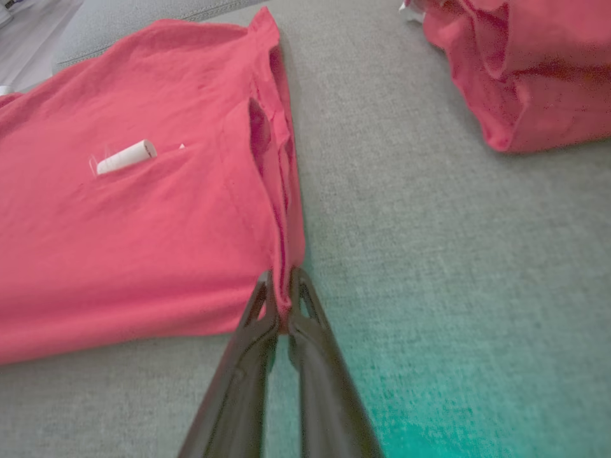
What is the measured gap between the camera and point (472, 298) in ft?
0.339

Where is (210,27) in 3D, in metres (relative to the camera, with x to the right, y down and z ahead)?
(-0.064, -0.135, 0.213)

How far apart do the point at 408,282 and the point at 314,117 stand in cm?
9.7

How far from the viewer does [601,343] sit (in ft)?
0.300

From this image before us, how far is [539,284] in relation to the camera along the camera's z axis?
103 millimetres

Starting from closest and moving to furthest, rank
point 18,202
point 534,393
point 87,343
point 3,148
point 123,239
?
point 534,393 < point 87,343 < point 123,239 < point 18,202 < point 3,148

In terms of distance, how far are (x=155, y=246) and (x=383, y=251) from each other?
0.089 m

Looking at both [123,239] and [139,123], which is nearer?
[123,239]

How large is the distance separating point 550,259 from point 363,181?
0.228 ft

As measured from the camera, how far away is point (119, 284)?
115mm

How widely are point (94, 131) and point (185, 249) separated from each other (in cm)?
11.6

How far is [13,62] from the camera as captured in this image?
164.2 cm

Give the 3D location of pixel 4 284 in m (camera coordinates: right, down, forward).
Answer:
(-0.130, 0.023, 0.121)

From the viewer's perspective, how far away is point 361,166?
5.47 inches

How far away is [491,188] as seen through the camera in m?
0.124

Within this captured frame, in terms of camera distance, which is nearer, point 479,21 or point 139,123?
point 479,21

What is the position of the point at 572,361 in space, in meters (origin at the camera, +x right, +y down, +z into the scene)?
(0.076, 0.038, 0.090)

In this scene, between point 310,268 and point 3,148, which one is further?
point 3,148

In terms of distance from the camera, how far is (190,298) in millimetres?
110

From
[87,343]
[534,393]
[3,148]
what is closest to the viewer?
[534,393]

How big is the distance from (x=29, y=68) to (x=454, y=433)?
2209 millimetres

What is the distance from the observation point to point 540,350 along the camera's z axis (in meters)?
0.092

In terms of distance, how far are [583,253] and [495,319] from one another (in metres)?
0.039
